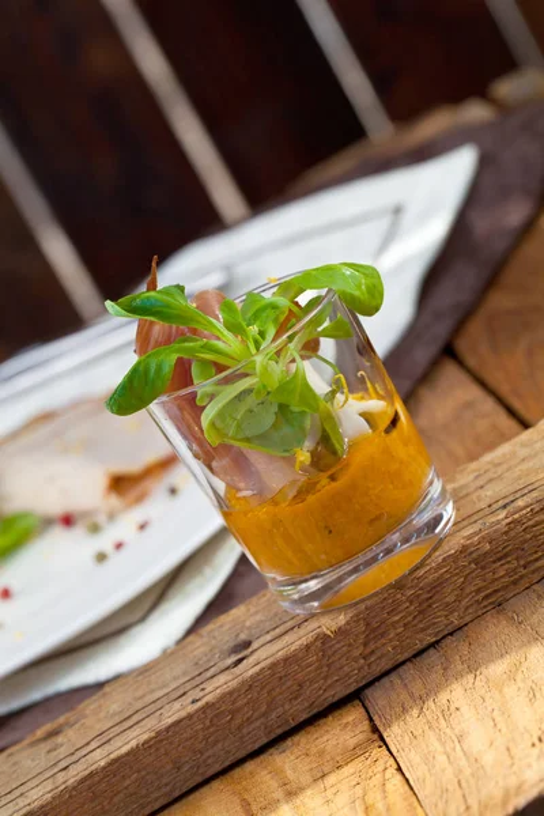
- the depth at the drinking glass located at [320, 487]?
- 35.9cm
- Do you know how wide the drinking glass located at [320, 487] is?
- 5.1cm
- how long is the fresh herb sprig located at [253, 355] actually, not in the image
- 6.5cm
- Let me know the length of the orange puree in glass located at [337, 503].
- 5.0cm
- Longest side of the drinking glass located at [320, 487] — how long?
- 7.8cm
